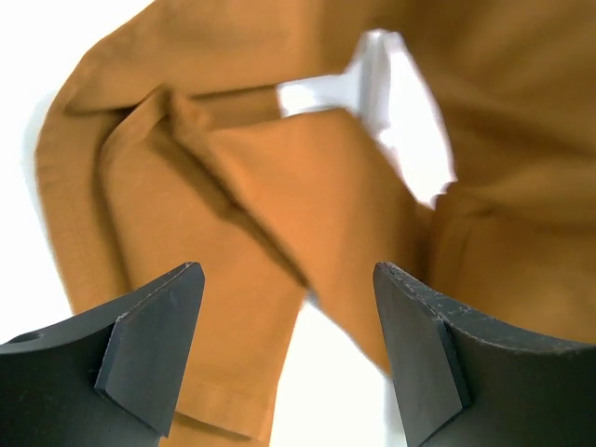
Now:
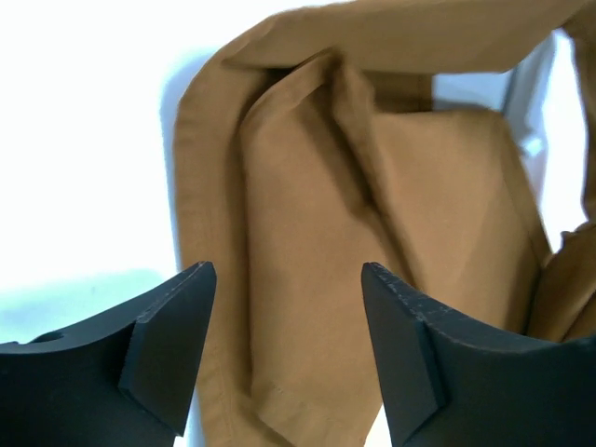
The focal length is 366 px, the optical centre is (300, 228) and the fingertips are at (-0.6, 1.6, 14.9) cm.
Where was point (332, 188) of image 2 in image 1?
[196, 199]
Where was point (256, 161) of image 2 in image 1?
[116, 190]
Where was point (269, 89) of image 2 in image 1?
[116, 128]
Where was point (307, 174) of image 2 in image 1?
[169, 192]
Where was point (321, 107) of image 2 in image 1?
[168, 134]
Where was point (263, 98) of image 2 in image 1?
[112, 136]
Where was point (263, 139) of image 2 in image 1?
[118, 170]
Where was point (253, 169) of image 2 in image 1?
[114, 198]
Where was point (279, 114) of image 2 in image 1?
[129, 147]
